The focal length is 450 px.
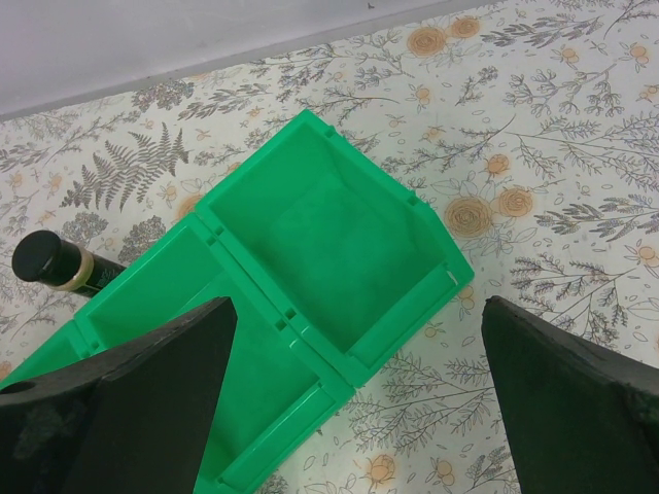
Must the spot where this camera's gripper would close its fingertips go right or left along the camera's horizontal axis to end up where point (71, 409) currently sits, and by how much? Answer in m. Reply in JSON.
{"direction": "left", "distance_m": 0.048}

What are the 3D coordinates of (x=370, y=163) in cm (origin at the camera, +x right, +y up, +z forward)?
(3.0, 6.1, 32.3)

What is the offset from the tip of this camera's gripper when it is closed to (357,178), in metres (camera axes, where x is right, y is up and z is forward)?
(0.014, 0.074, 0.203)

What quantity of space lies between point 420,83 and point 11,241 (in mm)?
468

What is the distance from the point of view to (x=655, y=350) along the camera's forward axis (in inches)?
11.63

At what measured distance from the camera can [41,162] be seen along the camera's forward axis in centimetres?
54.1

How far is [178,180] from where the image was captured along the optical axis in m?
0.473

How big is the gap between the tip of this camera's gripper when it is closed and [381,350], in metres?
0.176

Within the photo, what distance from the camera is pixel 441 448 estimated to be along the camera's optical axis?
0.312 m

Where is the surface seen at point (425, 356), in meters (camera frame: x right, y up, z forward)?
(0.075, -0.085, 0.339)

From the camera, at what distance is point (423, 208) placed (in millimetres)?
300

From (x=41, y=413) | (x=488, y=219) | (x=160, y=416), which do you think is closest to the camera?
(x=41, y=413)

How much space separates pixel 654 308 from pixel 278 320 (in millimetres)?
269

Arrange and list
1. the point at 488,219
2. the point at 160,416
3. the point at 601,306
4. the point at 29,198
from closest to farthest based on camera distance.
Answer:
the point at 160,416
the point at 601,306
the point at 488,219
the point at 29,198

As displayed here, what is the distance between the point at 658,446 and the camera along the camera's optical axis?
0.058 m

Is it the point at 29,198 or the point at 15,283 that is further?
the point at 29,198

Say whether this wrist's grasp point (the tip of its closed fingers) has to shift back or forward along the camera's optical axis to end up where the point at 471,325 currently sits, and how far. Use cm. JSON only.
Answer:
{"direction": "forward", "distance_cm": 18.9}

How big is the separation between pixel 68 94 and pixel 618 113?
62.1cm

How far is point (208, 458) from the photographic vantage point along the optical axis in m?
0.350

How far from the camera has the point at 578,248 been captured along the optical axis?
1.101ft

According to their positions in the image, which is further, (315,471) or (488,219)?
(488,219)

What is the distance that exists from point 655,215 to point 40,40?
2.082 ft

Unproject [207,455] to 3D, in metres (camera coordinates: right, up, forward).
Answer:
(-0.095, -0.163, 0.352)

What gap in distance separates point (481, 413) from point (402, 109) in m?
0.281

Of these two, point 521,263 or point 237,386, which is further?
point 237,386

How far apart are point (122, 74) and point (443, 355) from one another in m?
0.504

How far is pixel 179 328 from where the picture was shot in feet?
0.371
